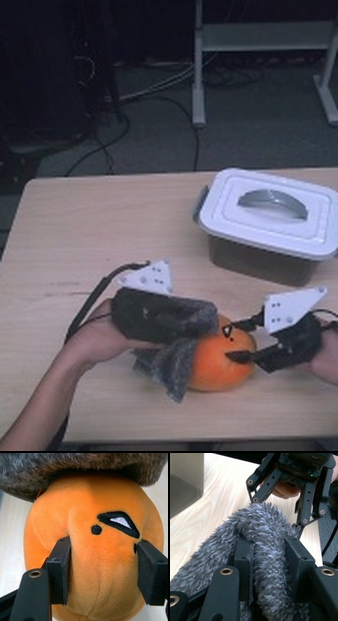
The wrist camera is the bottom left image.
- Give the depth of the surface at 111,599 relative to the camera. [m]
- It's 0.081 meters away.
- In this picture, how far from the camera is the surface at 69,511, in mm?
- Depth: 90 millimeters.
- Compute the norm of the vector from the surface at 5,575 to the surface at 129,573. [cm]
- Estimated: 14.5 centimeters.
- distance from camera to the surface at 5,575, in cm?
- The surface at 5,575 sits about 17.1 centimeters away.
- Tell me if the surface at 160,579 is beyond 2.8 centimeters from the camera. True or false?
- true
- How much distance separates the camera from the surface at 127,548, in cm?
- Looks like 8.4 centimeters.
